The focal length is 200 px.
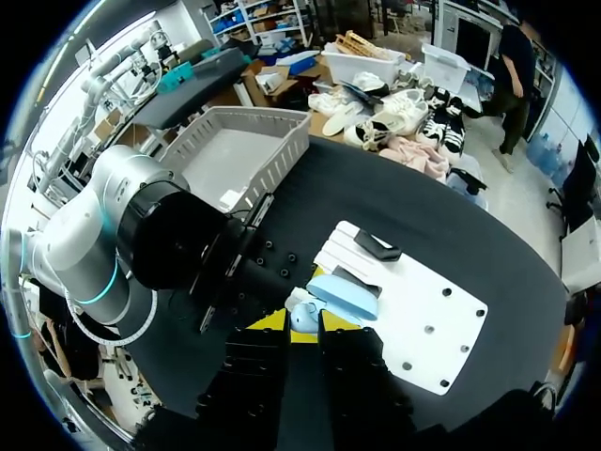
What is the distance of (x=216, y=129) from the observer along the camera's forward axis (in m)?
0.484

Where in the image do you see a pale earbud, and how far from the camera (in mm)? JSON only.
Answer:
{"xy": [302, 315], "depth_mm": 110}

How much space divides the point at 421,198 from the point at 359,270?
17.4cm

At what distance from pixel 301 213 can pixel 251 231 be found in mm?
191

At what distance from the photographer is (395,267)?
26.3cm

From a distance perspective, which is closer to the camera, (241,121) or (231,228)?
(231,228)

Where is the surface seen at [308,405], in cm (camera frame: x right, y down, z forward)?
(0.5, 25.0, 21.3)

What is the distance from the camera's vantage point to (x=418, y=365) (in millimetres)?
201

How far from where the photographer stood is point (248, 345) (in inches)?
3.04

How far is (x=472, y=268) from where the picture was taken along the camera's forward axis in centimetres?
23.8

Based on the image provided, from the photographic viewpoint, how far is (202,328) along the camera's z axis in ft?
0.469

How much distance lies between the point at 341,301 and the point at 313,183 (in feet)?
0.899

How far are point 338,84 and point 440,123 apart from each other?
63.0 centimetres

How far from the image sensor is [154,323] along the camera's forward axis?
0.302 metres

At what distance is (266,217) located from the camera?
13.52 inches

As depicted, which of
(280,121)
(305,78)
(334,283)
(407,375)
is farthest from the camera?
(305,78)

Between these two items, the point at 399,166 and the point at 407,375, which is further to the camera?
the point at 399,166

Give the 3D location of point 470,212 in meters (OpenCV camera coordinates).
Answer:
(0.307, -0.043, 0.273)
